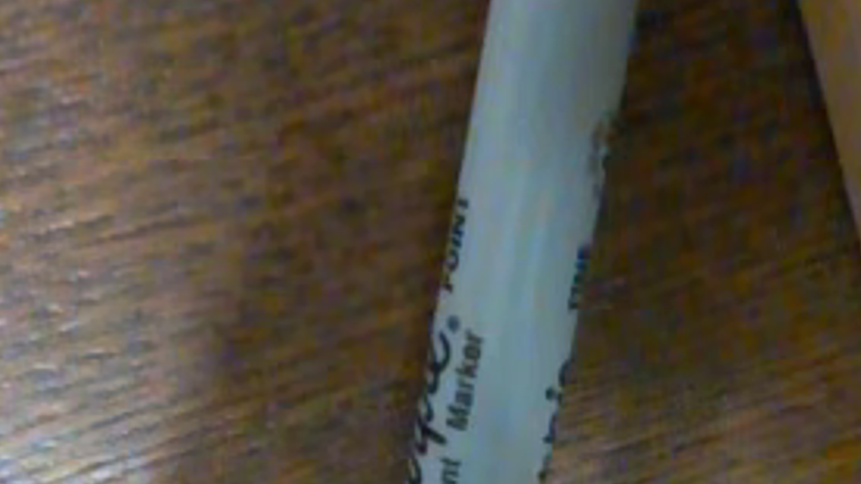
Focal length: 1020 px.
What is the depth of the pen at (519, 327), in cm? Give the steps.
True size ≈ 1.1 cm
Opposite edges: (439, 311), (571, 338)
Size in the image = √((571 − 439)² + (338 − 311)²) = 135 px
Distance = focal length × true size ÷ size in the image = 1020 × 1.1 ÷ 135 = 8.3 cm
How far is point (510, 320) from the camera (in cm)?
7.9
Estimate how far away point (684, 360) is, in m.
0.091
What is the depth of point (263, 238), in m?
0.087
